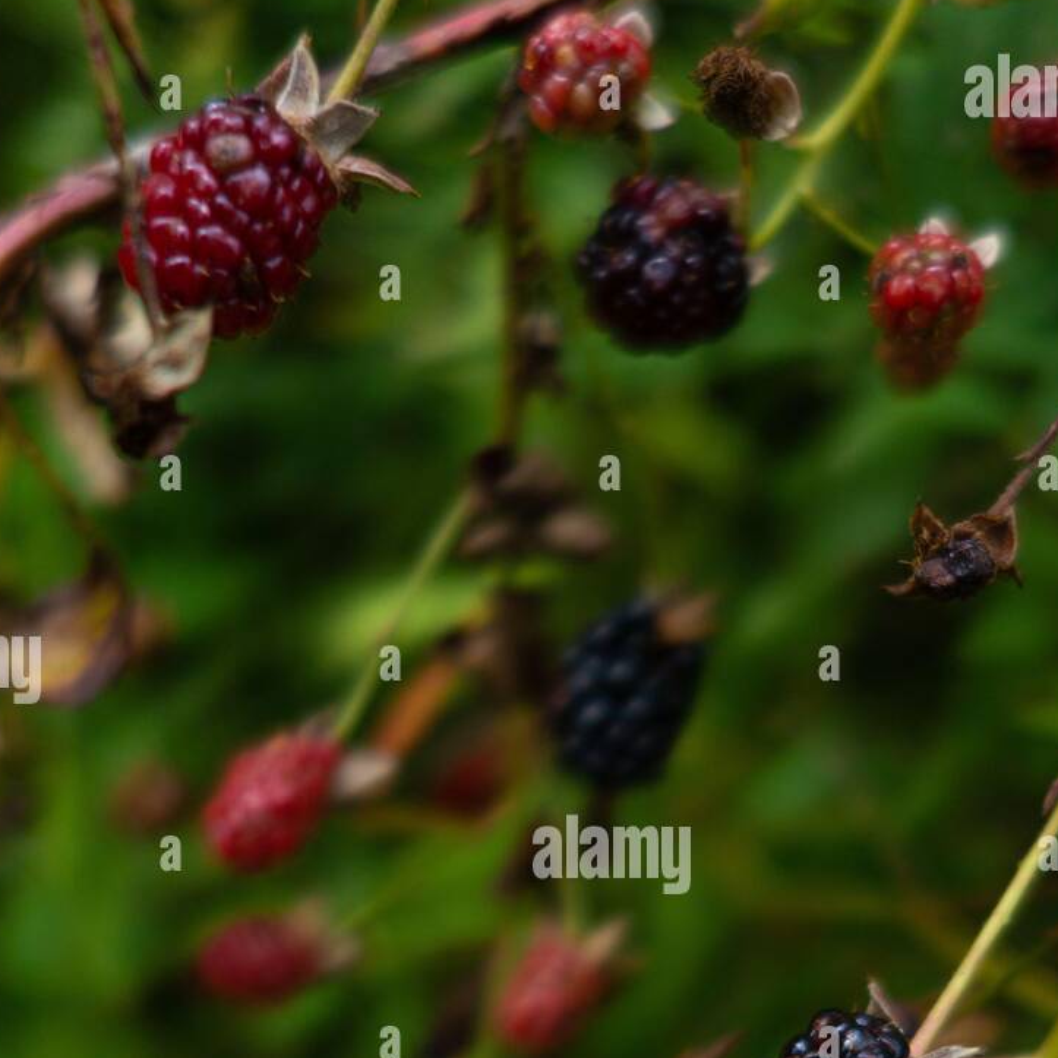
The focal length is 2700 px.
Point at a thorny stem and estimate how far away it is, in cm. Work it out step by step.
Position in the image: (401, 600)
Edge pixels: (337, 739), (464, 493)
Size in pixels = √((464 − 337)² + (739 − 493)²) = 277 px
Real size ≈ 2.7 cm
Distance = focal length × real size / size in pixels = 2700 × 2.7 / 277 = 26.3 cm
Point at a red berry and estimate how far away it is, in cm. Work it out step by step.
Position in the image: (229, 214)
Edge pixels: (217, 334), (261, 103)
Size in pixels = √((261 − 217)² + (334 − 103)²) = 235 px
Real size ≈ 1.8 cm
Distance = focal length × real size / size in pixels = 2700 × 1.8 / 235 = 20.7 cm
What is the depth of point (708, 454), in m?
0.352
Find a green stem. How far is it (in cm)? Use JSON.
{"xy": [1004, 908], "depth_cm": 20.0}
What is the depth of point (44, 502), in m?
0.358
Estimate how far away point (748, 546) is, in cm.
34.9
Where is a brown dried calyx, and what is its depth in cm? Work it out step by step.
Position in the image: (957, 556)
Edge pixels: (886, 586), (1016, 536)
Size in pixels = √((1016 − 886)² + (586 − 536)²) = 139 px
Real size ≈ 1.1 cm
Distance = focal length × real size / size in pixels = 2700 × 1.1 / 139 = 21.4 cm
